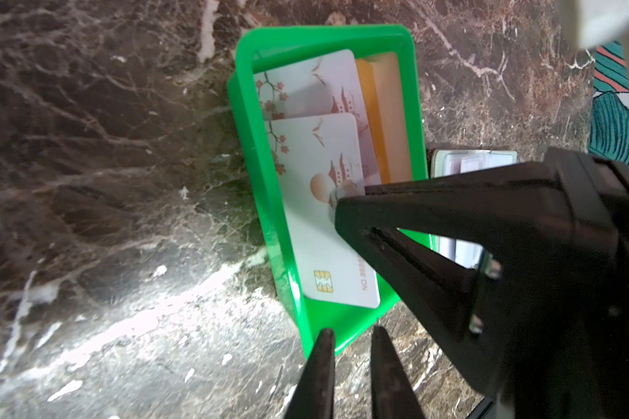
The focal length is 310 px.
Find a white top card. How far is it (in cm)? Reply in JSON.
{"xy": [315, 145], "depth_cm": 13.3}
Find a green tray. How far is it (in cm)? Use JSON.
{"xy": [269, 47], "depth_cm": 11.8}
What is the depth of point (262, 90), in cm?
13.8
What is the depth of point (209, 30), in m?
0.133
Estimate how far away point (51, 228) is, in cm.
10.5
